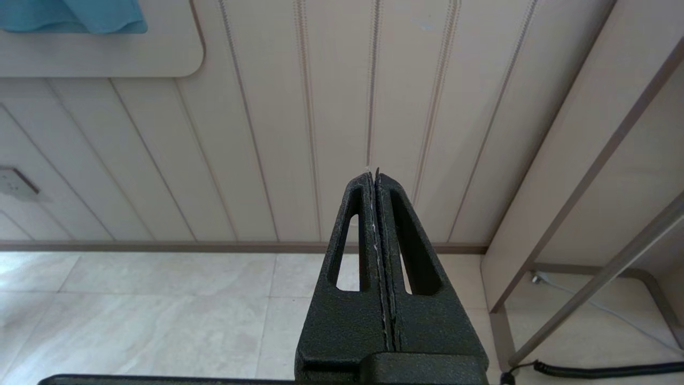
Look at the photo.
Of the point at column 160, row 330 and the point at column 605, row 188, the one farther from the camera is the point at column 160, row 330.
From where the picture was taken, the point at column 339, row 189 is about 82.8 cm away.
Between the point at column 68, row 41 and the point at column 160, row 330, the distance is 64.8 cm.
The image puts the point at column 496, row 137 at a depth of 70.2 cm.
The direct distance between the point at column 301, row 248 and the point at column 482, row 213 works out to 48.7 cm.
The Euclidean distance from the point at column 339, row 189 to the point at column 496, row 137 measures 35.5 cm.
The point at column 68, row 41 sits 55.8 cm from the camera.
